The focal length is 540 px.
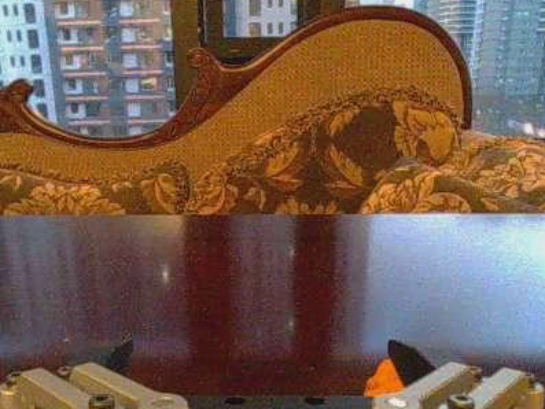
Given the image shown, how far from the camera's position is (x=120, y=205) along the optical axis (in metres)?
1.318

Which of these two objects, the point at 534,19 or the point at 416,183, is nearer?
the point at 416,183

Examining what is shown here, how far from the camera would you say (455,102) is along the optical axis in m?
1.319

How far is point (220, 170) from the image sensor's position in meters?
1.248

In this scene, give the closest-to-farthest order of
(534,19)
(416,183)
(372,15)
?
(416,183)
(372,15)
(534,19)

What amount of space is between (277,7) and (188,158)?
0.801 metres

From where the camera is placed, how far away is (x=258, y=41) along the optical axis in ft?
6.269

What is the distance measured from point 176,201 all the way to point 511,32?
131.4 centimetres

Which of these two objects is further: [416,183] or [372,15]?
[372,15]

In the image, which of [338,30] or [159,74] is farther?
[159,74]

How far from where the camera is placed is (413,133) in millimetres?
1144

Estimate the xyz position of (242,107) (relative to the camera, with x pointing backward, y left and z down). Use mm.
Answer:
(-1372, 78, -246)

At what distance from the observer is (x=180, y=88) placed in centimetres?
200.2

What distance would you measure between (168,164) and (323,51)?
1.572 feet

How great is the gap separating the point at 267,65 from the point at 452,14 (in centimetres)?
86.1

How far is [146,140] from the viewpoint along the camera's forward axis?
140.1cm

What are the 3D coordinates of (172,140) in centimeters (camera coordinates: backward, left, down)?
(-140.1, 26.4, -16.8)

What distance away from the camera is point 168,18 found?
196.0 cm

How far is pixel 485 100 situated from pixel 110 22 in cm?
137.5

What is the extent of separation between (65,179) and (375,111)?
2.626 ft

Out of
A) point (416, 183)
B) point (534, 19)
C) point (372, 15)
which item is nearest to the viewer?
point (416, 183)

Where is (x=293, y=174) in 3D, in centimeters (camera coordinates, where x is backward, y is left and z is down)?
(-120.2, -4.4, -6.6)

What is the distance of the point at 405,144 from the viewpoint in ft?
3.761
